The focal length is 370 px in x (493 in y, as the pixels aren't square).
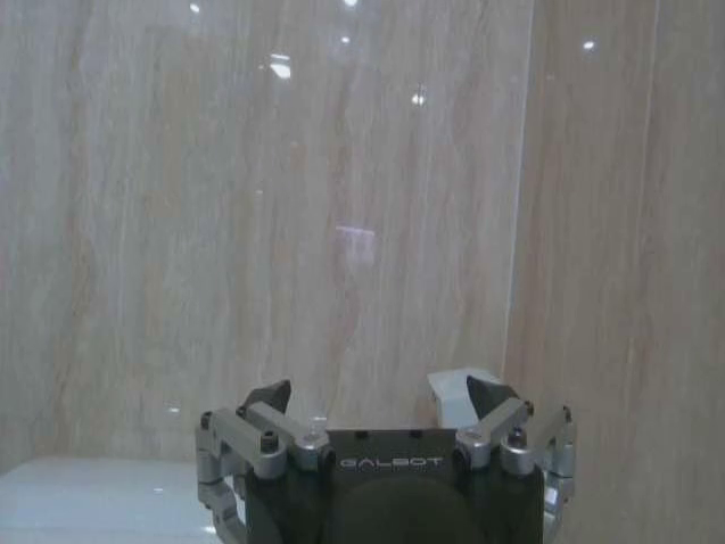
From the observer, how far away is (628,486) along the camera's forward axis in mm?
392

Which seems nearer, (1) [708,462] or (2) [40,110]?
(1) [708,462]

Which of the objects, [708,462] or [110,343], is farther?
[110,343]

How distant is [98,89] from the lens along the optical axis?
1.833 feet

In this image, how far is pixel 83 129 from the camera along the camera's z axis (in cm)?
55.4

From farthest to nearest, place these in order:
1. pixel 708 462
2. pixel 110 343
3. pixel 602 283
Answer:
1. pixel 110 343
2. pixel 602 283
3. pixel 708 462

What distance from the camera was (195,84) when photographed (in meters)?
0.572

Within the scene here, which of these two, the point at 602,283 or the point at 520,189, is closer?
the point at 602,283

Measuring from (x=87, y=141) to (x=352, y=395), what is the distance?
494 mm

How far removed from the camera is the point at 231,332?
557 millimetres

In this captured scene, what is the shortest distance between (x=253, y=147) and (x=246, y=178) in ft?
0.124

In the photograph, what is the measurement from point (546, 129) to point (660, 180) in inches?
9.69

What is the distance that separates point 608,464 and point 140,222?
679 mm

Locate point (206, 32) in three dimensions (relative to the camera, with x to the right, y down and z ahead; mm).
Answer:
(-245, -282, 577)

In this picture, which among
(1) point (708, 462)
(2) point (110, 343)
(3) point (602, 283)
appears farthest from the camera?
(2) point (110, 343)

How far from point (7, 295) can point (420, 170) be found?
629mm

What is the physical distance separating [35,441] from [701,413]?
2.640ft

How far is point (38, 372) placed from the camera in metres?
0.528

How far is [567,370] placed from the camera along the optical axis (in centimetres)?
51.3

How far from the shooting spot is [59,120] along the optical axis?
551 mm

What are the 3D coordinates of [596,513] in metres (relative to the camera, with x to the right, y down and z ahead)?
(0.284, 0.220, 0.433)

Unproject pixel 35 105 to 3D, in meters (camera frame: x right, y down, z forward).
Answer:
(-0.487, -0.186, 0.549)

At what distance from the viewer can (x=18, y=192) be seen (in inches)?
21.25
